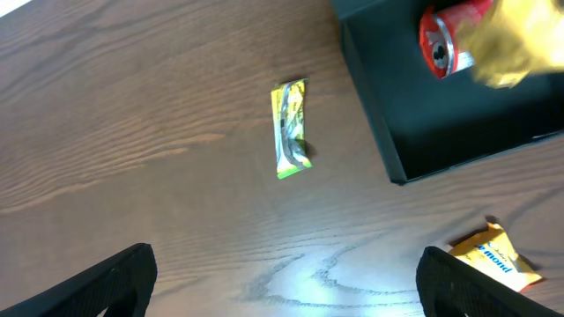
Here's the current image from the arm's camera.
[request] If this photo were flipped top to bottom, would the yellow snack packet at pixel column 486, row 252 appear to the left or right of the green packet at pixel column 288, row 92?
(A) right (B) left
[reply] A
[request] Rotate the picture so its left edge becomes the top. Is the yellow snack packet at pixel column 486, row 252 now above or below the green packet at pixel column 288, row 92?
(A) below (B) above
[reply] A
